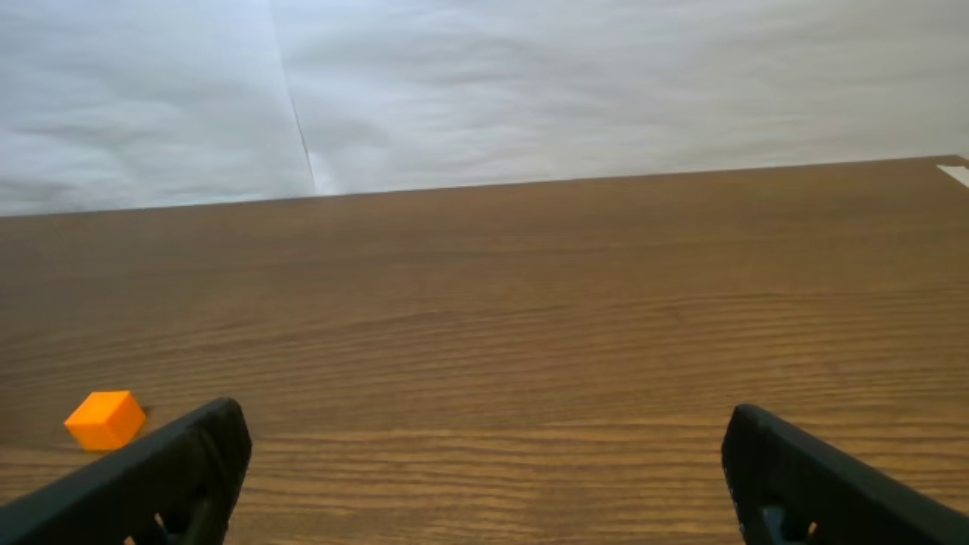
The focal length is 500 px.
Along where the gripper points, the separation between its tips and the orange cube is 15 cm.
To center on the orange cube, the arm must translate left.
